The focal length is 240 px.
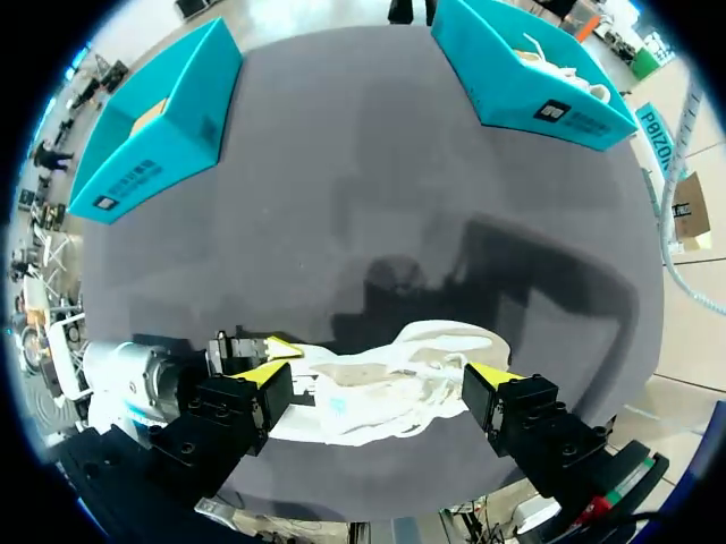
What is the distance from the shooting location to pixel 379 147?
11.03 inches

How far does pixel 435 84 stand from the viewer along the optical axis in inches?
11.33

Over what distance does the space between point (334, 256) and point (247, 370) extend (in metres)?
0.170

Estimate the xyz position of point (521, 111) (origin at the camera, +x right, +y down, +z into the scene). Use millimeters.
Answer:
(210, -246, 240)

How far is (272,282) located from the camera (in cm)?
27.0

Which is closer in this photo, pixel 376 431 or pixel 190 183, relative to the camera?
pixel 376 431

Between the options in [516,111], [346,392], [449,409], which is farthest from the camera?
[516,111]

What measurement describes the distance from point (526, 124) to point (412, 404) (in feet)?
1.387

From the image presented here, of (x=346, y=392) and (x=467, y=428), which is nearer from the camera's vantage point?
(x=346, y=392)

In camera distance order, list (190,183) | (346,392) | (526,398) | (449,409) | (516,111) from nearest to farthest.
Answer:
(526,398)
(346,392)
(449,409)
(516,111)
(190,183)

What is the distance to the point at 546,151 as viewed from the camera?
293 mm

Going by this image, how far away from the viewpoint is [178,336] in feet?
0.852

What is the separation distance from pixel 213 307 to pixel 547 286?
0.469 m

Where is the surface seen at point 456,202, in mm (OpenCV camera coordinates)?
(99, -97, 282)

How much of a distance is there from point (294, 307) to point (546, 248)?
1.166 feet

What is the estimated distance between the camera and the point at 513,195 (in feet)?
0.941

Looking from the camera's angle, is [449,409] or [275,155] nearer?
[449,409]

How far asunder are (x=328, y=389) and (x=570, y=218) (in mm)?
420

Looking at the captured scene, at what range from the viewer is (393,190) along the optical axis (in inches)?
10.99

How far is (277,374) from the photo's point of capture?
0.095 metres

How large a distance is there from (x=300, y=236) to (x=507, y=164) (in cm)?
30.9

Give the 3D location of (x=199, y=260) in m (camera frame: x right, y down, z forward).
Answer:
(-0.252, -0.026, 0.265)

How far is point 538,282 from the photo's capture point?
28.5 cm
